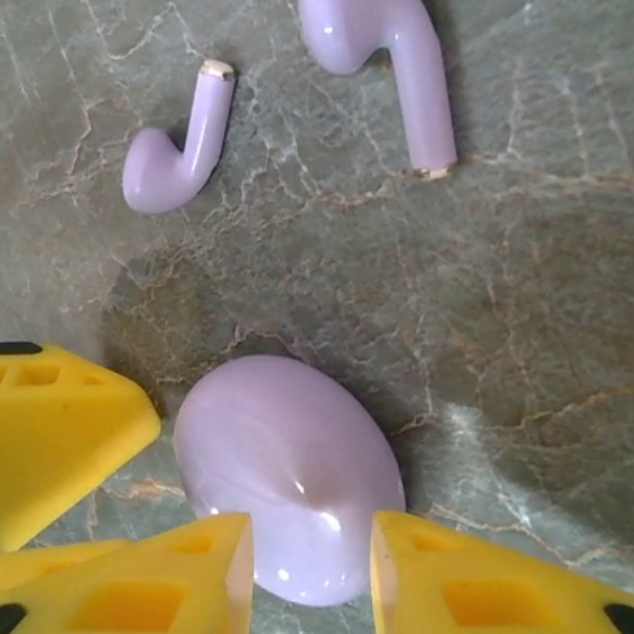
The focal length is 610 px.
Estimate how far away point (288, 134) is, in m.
0.101
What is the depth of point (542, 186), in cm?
7.8
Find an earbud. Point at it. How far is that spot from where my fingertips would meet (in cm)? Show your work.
Where the fingertips would meet: at (312, 538), depth: about 9.3 cm
Earbud: at (164, 178), depth: about 11.0 cm
Forward = object depth - fingertip depth = 11.0 - 9.3 = 1.7 cm
Right of the fingertips: about -2.7 cm
Down from the fingertips: about -5.9 cm
Straight-line distance = sqrt(forward^2 + right^2 + down^2) = sqrt(1.7^2 + (-2.7)^2 + (-5.9)^2) = 6.7 cm
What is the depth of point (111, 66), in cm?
12.2
